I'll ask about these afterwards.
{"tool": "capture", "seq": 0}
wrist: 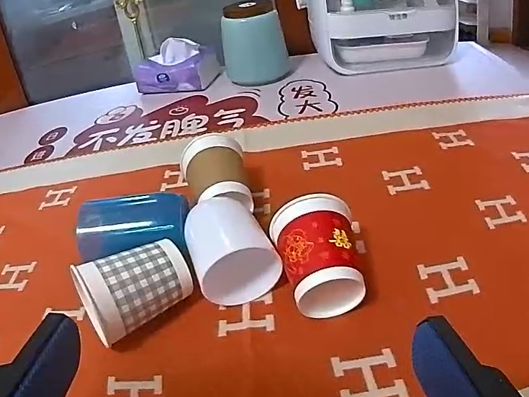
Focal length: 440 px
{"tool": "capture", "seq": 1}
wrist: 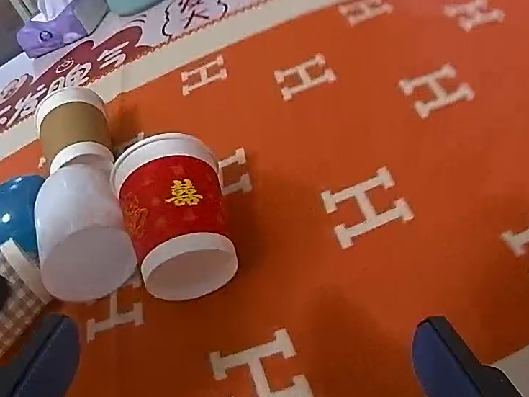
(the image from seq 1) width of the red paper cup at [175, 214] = 58 mm
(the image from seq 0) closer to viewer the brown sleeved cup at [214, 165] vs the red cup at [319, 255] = the red cup
